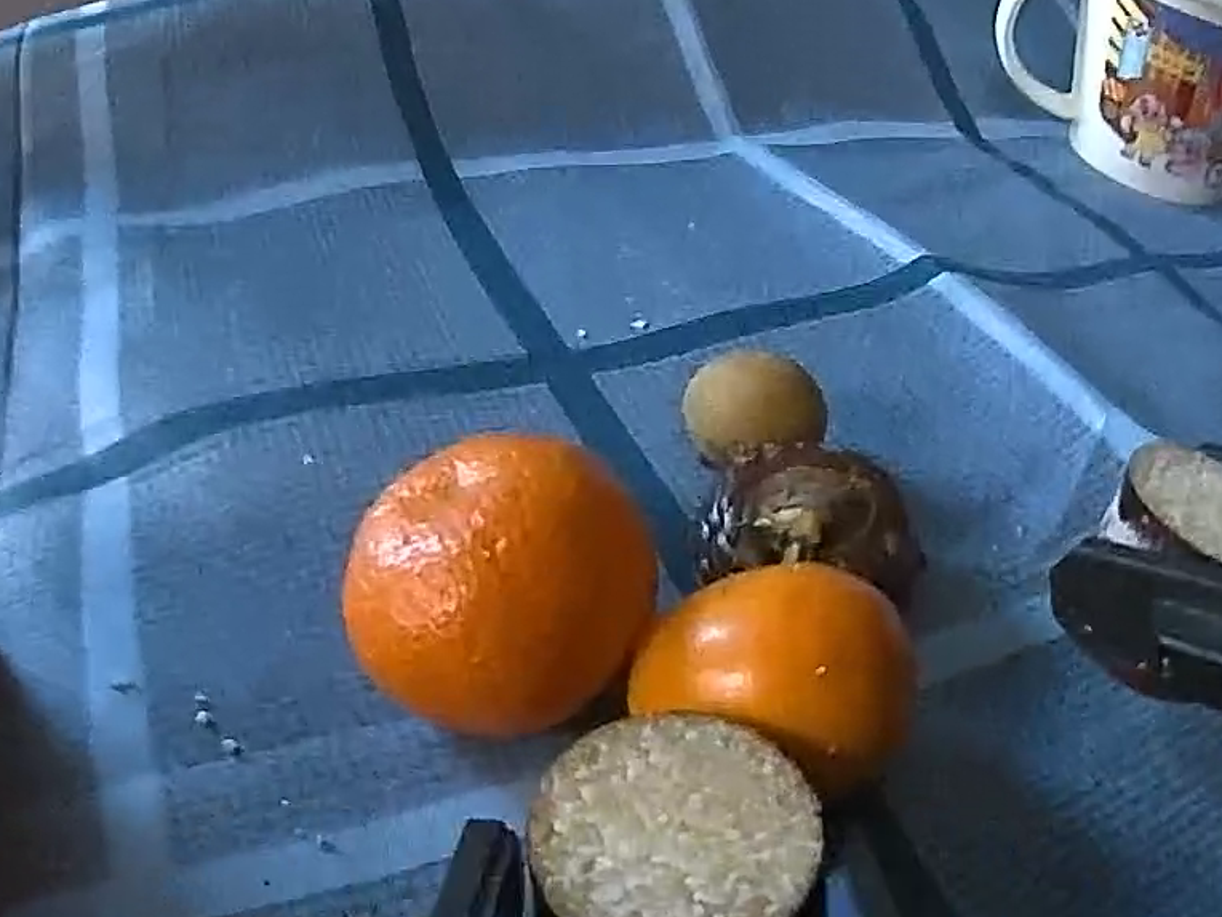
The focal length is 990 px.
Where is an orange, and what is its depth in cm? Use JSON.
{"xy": [504, 578], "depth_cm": 12.9}
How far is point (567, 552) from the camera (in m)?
0.132
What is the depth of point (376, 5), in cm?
28.3
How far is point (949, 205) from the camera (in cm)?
28.7
